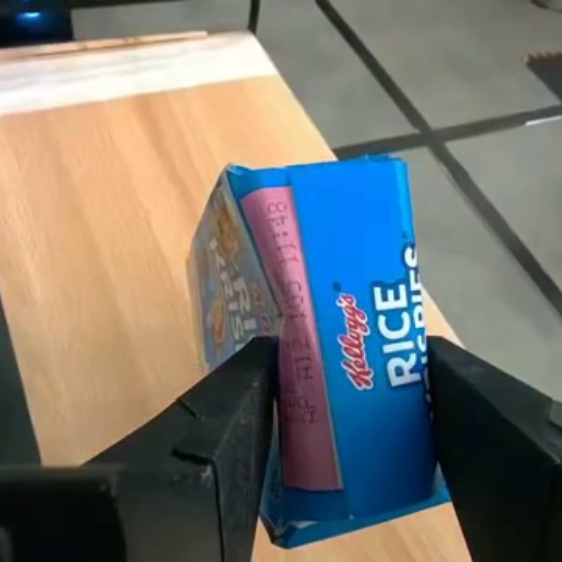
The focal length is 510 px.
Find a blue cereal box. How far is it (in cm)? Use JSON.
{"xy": [303, 263], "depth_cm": 9.3}
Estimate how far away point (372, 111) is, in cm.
188.0
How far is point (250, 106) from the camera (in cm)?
32.5
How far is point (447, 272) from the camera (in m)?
1.526
